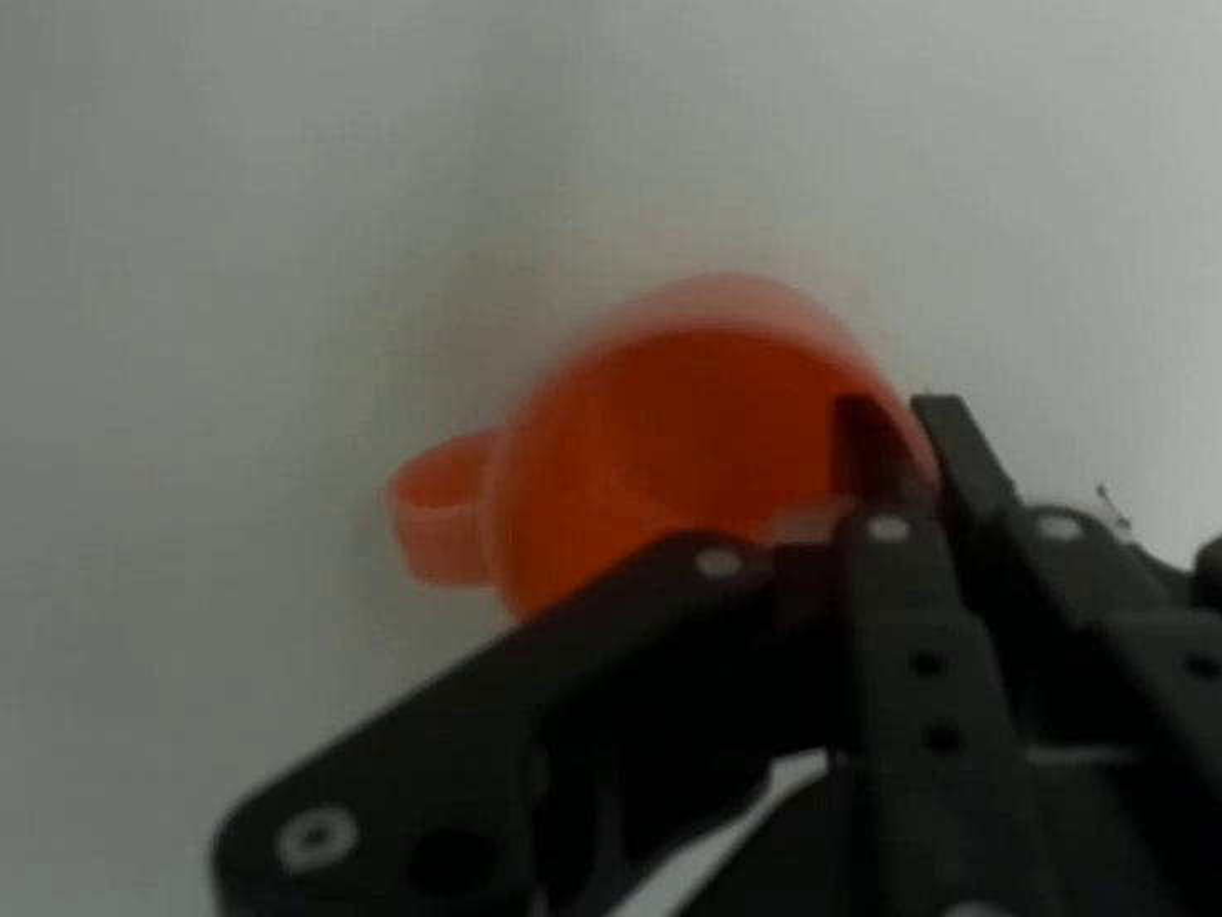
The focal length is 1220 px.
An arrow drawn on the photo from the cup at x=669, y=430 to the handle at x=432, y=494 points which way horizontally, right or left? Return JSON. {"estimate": "left"}
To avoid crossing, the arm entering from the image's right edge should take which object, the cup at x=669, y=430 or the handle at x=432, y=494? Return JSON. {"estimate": "the cup"}
